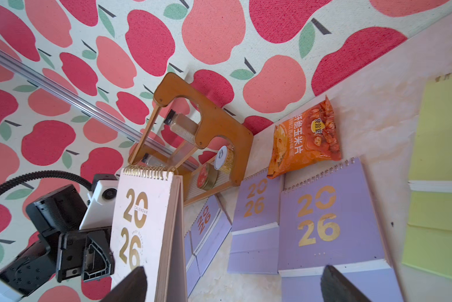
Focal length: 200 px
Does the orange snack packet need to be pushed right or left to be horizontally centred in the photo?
left
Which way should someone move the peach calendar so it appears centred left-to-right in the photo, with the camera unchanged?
right
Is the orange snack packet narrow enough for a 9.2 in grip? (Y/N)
Y.
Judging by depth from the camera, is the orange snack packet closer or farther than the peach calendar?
farther
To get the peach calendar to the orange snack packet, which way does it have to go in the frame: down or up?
up
